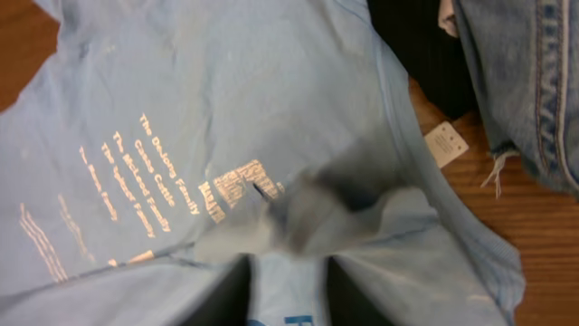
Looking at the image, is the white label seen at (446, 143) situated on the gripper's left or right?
Right, I think.
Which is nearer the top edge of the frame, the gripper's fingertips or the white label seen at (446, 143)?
The white label seen at (446, 143) is closer to the top edge than the gripper's fingertips.
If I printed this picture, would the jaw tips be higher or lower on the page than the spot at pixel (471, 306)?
The jaw tips are higher in the picture.
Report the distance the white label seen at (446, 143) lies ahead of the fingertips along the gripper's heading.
That'd be 13.1 centimetres.
